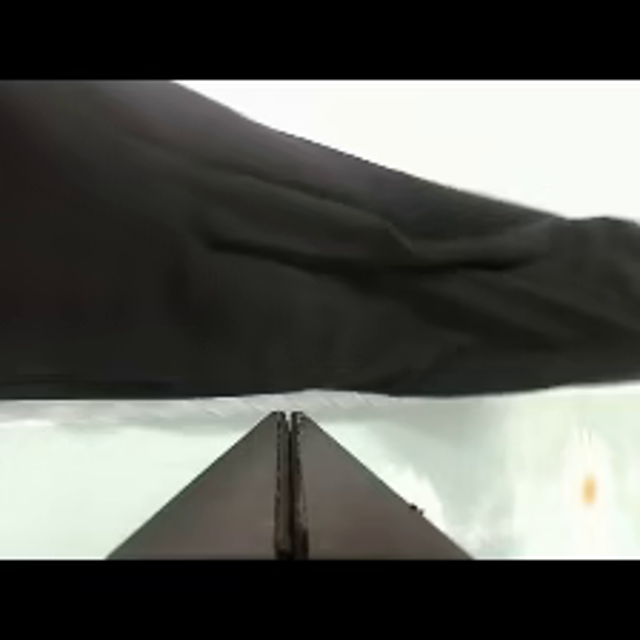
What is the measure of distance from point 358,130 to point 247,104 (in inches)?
4.00

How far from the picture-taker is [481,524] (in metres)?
0.560

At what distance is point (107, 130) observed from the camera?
0.344 metres

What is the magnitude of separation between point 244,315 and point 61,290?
0.346 ft

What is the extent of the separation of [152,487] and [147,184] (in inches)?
6.25

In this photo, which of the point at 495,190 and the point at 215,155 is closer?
the point at 215,155

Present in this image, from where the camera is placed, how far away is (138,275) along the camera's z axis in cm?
35.3

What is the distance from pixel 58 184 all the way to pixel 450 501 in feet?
1.219

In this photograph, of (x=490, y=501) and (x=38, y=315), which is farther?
(x=490, y=501)

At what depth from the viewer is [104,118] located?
344 millimetres

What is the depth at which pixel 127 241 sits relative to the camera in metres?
0.349

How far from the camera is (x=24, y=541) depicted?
1.032 ft

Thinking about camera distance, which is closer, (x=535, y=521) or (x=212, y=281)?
(x=212, y=281)

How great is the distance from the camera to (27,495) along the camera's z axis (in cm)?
31.7

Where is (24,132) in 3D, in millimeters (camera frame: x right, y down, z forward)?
(-127, -92, 318)

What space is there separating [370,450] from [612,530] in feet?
1.285

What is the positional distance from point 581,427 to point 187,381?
1.554 ft

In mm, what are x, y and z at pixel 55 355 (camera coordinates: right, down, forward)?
(-115, 12, 325)

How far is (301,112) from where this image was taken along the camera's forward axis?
0.455m

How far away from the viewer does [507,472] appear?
1.943ft

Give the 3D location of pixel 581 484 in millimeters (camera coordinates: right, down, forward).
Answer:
(281, 152, 681)
